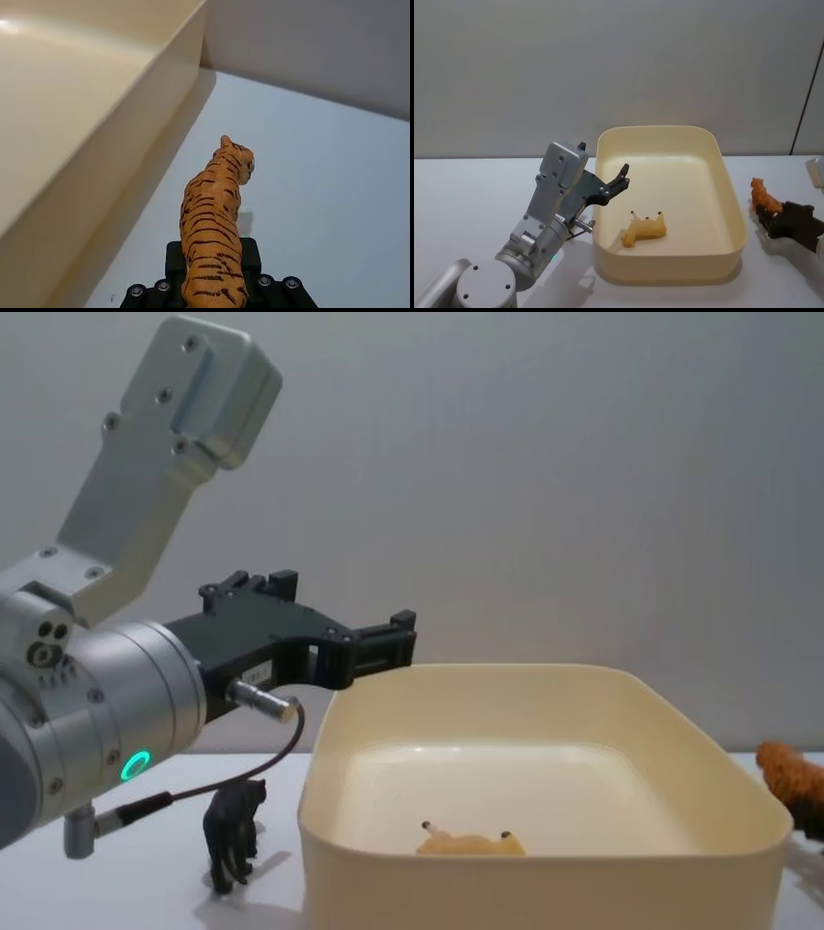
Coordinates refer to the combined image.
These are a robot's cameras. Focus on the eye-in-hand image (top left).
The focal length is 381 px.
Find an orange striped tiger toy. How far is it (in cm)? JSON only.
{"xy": [212, 231], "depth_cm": 15.4}
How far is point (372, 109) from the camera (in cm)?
31.4
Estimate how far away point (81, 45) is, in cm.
34.7
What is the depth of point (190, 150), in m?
0.273
